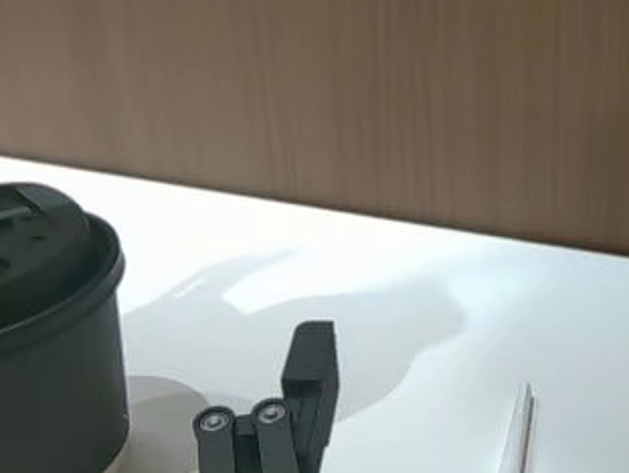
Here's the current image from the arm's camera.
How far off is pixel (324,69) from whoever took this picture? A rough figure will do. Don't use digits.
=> forty-six centimetres
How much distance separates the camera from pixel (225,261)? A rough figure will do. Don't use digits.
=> forty-seven centimetres
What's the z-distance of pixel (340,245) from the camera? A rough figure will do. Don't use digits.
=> forty-seven centimetres
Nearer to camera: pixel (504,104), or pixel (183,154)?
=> pixel (504,104)
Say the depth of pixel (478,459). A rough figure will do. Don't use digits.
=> thirty-two centimetres
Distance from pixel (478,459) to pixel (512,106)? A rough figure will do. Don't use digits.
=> nineteen centimetres
